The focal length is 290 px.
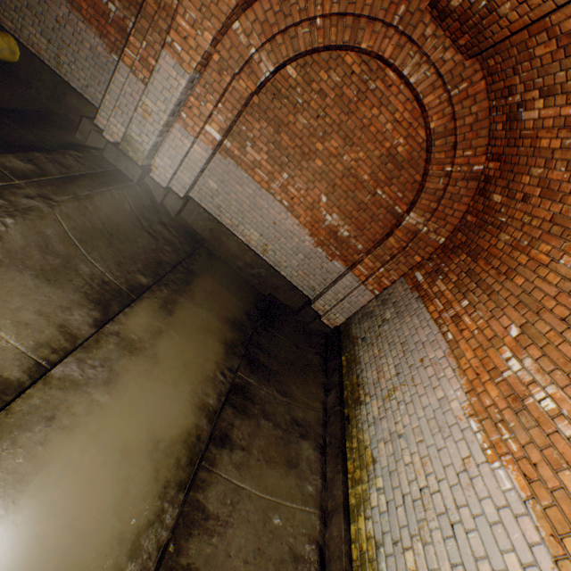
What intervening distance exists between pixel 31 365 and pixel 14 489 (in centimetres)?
90

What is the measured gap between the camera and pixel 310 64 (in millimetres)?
4266

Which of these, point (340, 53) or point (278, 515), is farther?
point (340, 53)

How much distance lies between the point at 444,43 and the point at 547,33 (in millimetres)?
1408

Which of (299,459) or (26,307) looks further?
(299,459)

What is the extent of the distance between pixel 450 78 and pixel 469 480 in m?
4.58

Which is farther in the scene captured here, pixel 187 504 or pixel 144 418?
pixel 144 418

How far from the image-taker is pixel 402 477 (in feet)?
8.91

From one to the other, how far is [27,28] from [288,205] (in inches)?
208

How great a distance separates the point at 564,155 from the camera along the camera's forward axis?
270 centimetres

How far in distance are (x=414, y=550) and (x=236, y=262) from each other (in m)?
4.83

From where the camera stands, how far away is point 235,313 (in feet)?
16.4

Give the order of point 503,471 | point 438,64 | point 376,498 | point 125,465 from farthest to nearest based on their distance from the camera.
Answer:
point 438,64
point 376,498
point 125,465
point 503,471

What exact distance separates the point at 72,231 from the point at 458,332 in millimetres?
4654

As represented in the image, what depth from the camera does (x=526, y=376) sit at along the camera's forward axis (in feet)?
7.88

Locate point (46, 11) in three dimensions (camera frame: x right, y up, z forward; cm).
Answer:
(-391, 449, 467)

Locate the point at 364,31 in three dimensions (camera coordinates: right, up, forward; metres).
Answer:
(1.04, 3.35, 3.77)

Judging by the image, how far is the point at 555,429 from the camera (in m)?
2.03

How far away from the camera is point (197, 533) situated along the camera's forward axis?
2.43 m

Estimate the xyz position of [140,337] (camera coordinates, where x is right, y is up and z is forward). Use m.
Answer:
(-1.74, -0.63, 3.43)

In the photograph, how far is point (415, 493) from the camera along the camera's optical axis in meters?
2.53

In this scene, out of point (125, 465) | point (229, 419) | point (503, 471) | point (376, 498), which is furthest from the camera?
point (229, 419)

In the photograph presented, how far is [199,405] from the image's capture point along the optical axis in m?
3.37
